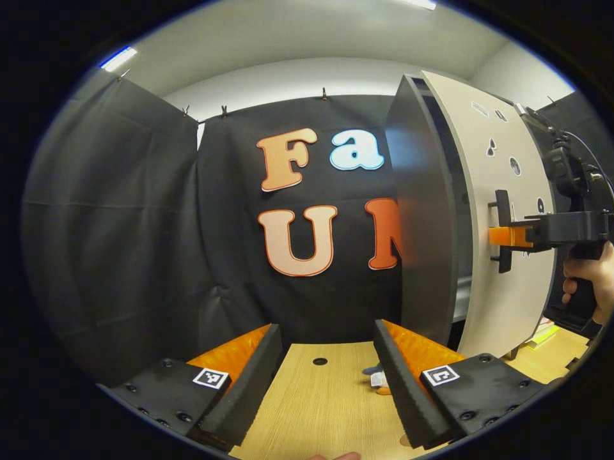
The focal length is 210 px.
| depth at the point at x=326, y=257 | 856 millimetres |
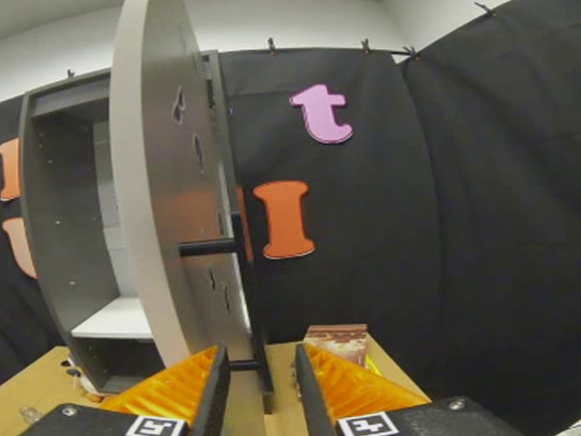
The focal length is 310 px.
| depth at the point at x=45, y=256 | 447 millimetres |
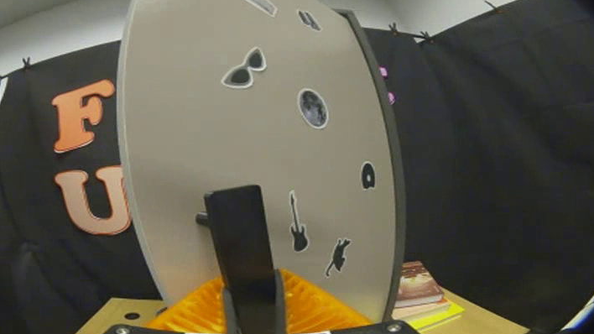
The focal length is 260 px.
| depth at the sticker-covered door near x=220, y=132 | 148 millimetres |
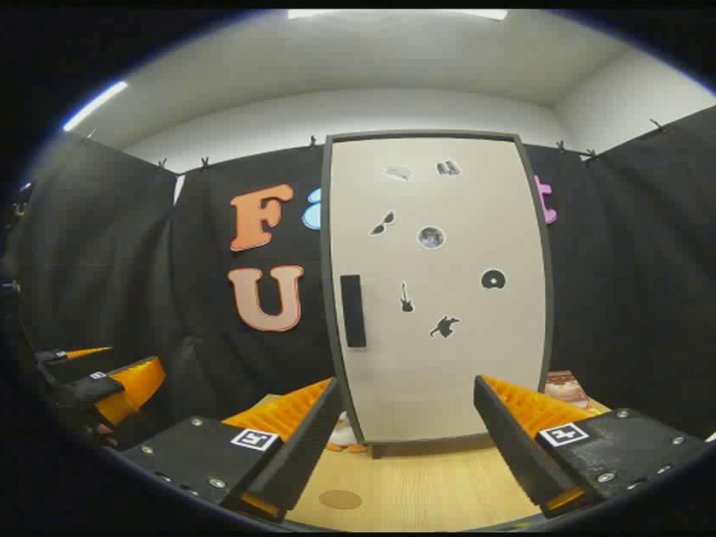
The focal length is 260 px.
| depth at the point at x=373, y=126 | 1060 millimetres |
